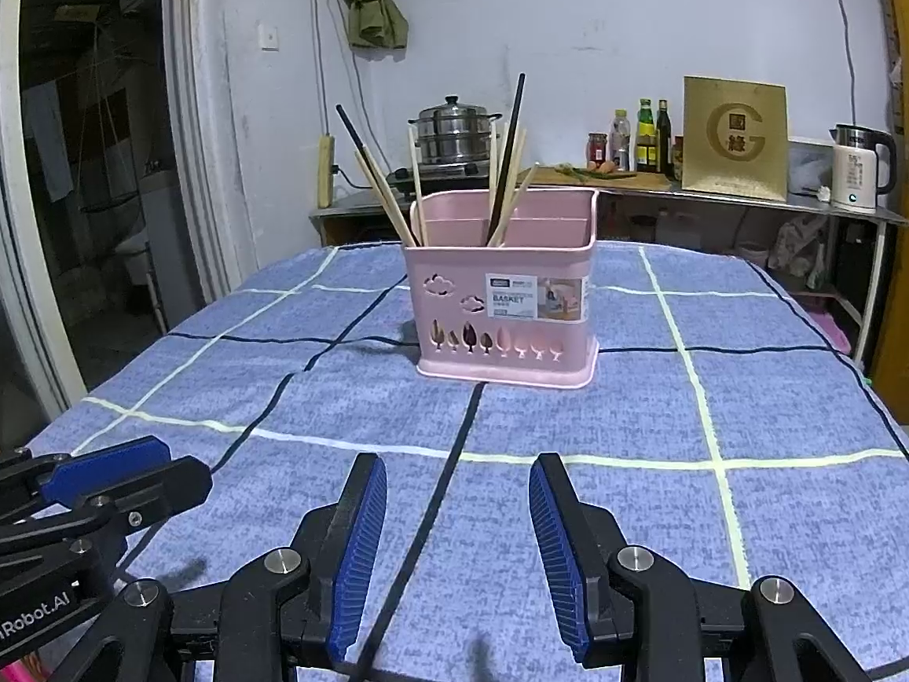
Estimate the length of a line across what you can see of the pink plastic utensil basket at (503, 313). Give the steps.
Real size ≈ 13.6 cm
Edge pixels: (410, 289), (587, 288)
Size in pixels = √((587 - 410)² + (289 - 288)²) = 177 px
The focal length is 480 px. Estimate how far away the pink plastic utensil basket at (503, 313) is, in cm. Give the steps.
Distance = focal length · real size / size in pixels = 480 · 13.6 / 177 = 36.9 cm
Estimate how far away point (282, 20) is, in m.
1.18
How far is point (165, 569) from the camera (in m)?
0.22
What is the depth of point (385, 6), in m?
1.49
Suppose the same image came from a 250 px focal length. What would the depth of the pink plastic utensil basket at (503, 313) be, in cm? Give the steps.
Distance = focal length · real size / size in pixels = 250 · 13.6 / 177 = 19.2 cm
